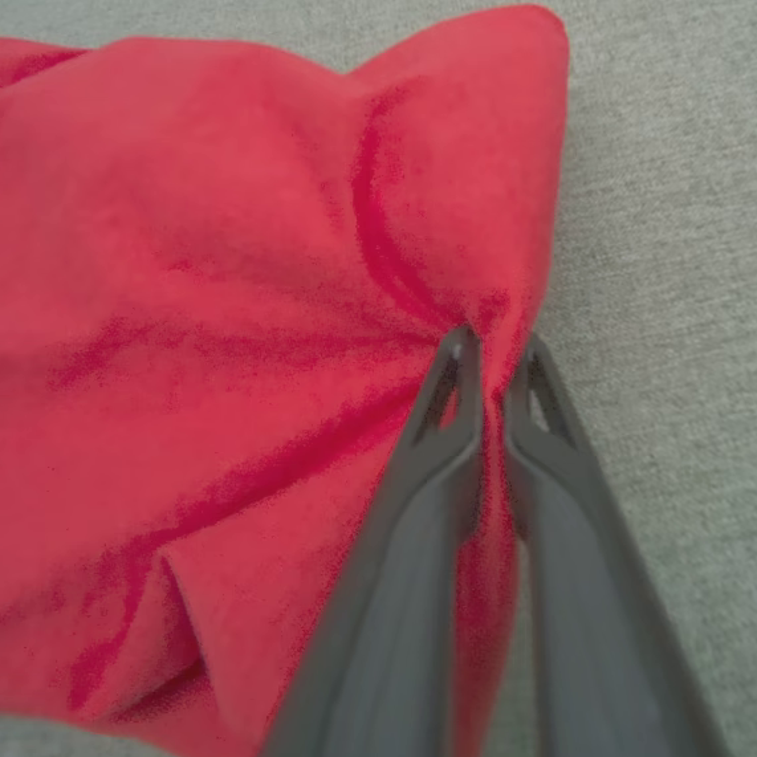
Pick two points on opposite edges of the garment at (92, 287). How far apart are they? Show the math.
True span ≈ 13.3 cm
Edge pixels: (65, 722), (108, 46)
Apparent span = sqrt((108 - 65)^2 + (722 - 46)^2) = 677 px
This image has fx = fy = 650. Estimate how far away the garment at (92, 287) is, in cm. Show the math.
Depth = focal length * true span / apparent span = 650 * 13.3 / 677 = 12.8 cm
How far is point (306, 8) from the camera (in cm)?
20.9
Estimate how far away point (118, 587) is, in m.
0.11
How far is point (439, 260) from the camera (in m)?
0.11
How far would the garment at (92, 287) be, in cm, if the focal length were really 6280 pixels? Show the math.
Depth = focal length * true span / apparent span = 6280 * 13.3 / 677 = 123.4 cm
